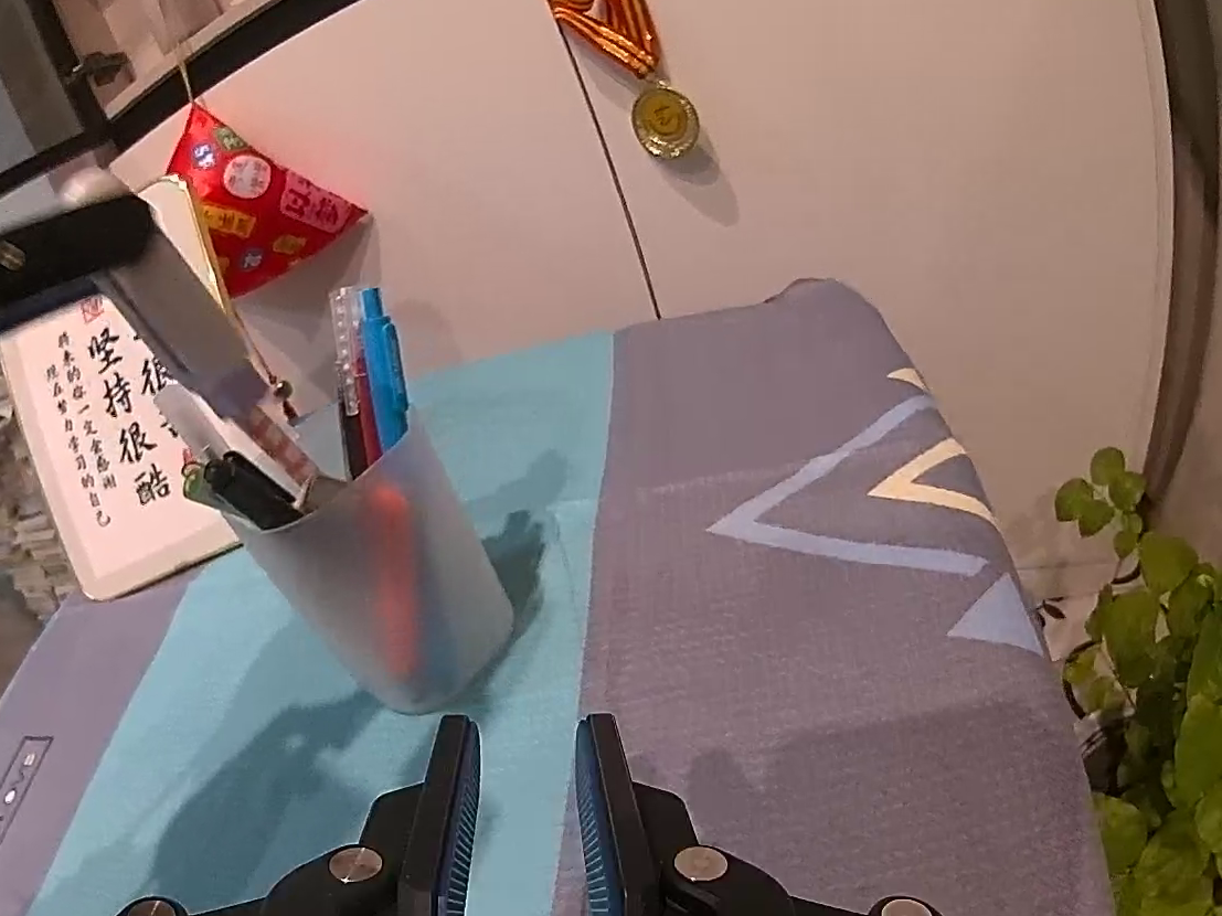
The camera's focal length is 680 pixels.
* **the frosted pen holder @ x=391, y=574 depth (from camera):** 20.9 centimetres
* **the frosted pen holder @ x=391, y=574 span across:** 6.4 centimetres
